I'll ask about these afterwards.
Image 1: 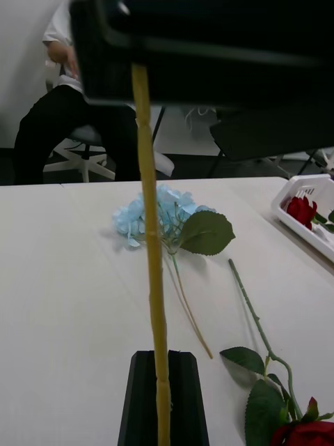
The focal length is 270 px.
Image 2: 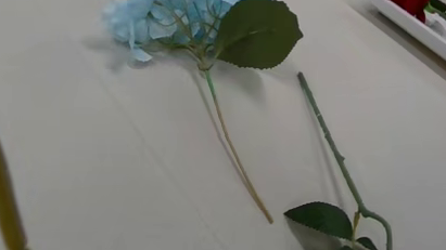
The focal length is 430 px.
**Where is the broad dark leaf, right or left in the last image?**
Right

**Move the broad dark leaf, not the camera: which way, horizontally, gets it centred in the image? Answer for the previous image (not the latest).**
Left

